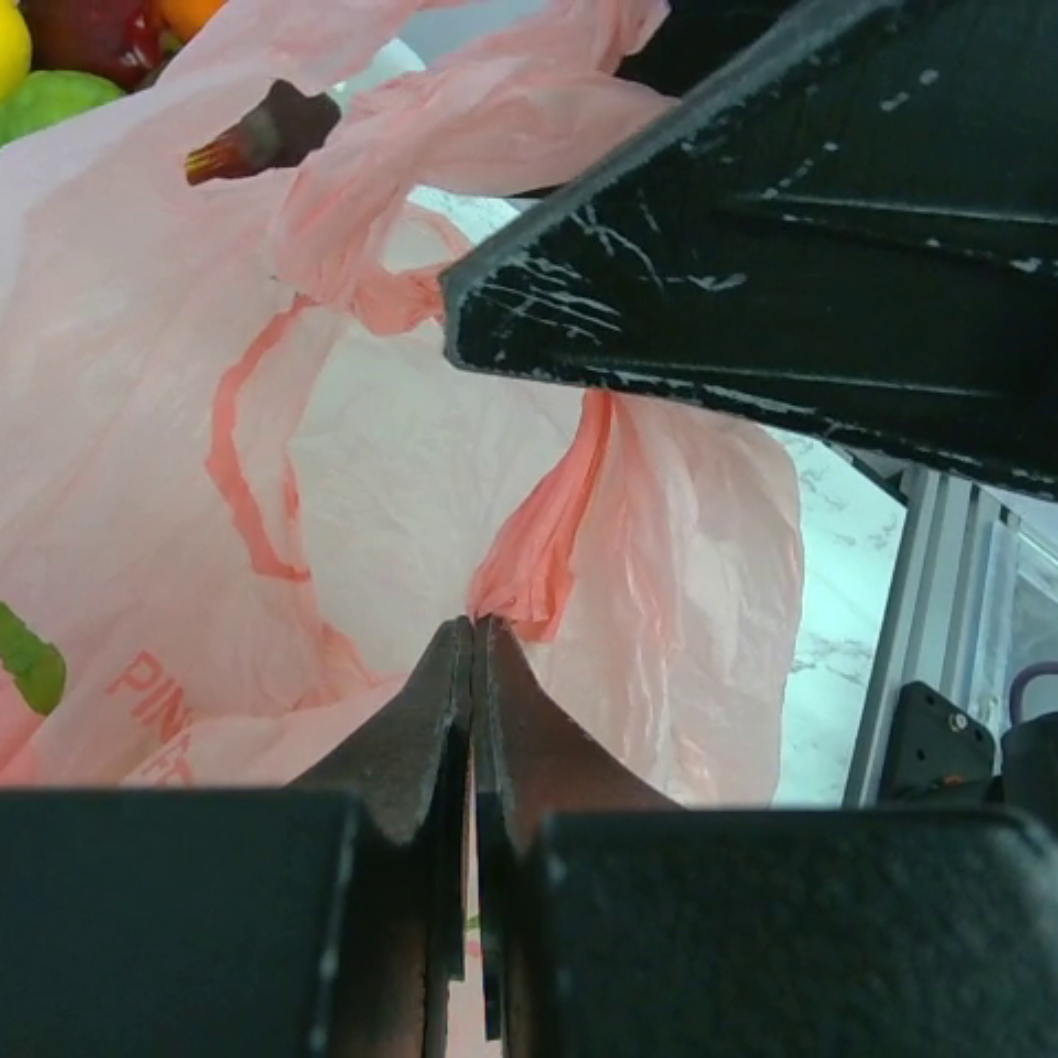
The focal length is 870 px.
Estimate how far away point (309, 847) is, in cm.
3.3
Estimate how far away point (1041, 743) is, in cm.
39.4
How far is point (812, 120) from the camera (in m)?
0.088
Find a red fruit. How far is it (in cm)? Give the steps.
Location: (109, 38)
Edges: (34, 45), (162, 45)
Apparent size = 162 − 34 = 128 px
Physical size ≈ 6.1 cm
Distance from the camera = focal length × physical size ÷ apparent size = 870 × 6.1 ÷ 128 = 41.5 cm
